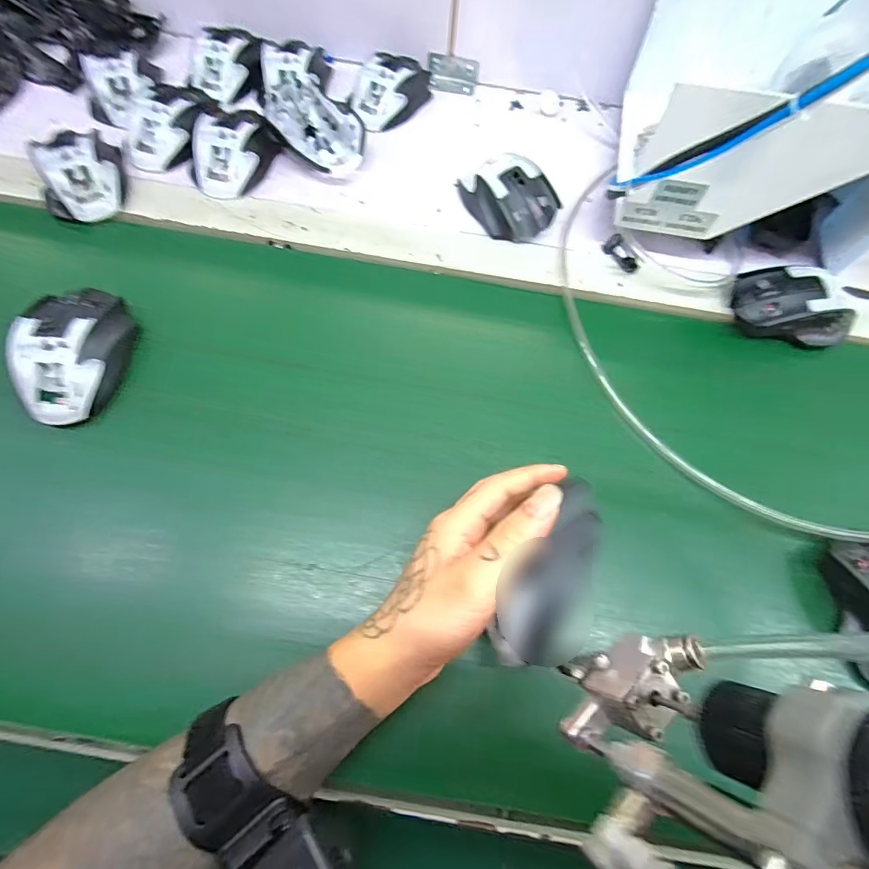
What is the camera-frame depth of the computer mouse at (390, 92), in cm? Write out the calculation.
Edge pixels: (350, 93), (431, 93)
Physical span across the line of sight ≈ 9.1 cm
Apparent span = 431 - 350 = 81 px
Focal length ≈ 450 px
Distance from the camera = focal length * physical span / apparent span = 450 * 9.1 / 81 = 50.6 cm
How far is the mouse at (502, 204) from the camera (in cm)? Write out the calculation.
Edge pixels: (484, 162), (535, 239)
Physical span across the line of sight ≈ 9.1 cm
Apparent span = sqrt((535 - 484)^2 + (239 - 162)^2) = 92 px
Distance from the camera = focal length * physical span / apparent span = 450 * 9.1 / 92 = 44.5 cm
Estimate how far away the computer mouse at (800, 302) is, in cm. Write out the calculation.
Edge pixels: (730, 308), (855, 309)
Physical span across the line of sight ≈ 11.3 cm
Apparent span = sqrt((855 - 730)^2 + (309 - 308)^2) = 125 px
Distance from the camera = focal length * physical span / apparent span = 450 * 11.3 / 125 = 40.7 cm
